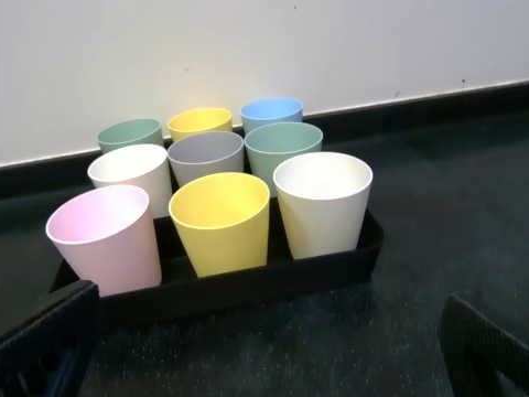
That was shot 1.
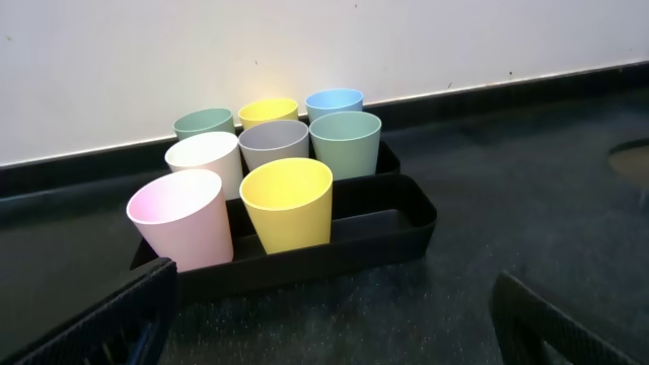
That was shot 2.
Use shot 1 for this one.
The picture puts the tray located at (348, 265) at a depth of 289 millimetres.
